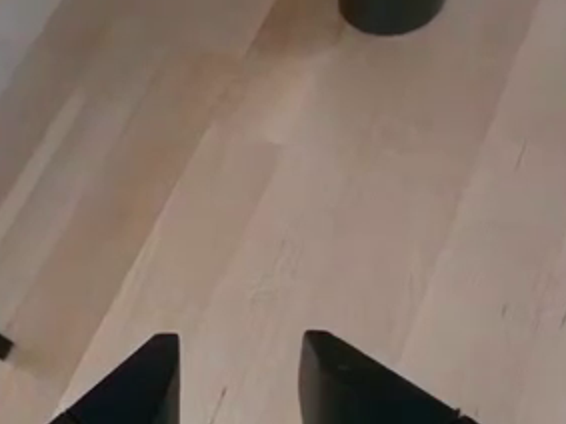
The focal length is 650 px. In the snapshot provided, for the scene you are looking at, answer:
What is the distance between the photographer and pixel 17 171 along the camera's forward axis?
1.236 ft

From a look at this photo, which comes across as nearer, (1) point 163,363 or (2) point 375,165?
(1) point 163,363

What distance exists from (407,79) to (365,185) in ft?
0.23

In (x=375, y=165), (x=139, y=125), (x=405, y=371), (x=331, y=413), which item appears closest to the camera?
(x=331, y=413)

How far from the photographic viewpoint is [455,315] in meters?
0.31

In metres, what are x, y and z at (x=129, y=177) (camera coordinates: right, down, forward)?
(-0.089, -0.020, 0.366)

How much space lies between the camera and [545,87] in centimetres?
36.4

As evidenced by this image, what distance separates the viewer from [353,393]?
0.08 metres

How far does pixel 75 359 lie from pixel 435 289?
18.2 centimetres

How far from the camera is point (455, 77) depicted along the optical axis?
0.37 metres

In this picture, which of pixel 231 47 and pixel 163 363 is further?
pixel 231 47

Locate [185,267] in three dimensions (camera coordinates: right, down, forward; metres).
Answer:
(-0.052, 0.029, 0.337)

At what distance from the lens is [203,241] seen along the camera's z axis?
1.124 feet

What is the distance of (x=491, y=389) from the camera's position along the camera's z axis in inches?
11.66

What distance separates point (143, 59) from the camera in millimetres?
405

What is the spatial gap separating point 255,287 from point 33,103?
19.4 centimetres

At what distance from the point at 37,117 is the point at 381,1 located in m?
0.21

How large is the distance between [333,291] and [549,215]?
0.355 feet

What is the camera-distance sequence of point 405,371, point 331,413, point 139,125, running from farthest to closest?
point 139,125 > point 405,371 > point 331,413

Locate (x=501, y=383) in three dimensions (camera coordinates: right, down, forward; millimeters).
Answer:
(94, 76, 297)

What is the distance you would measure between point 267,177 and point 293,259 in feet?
0.17

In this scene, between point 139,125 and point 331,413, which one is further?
point 139,125

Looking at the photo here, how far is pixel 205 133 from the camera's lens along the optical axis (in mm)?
374
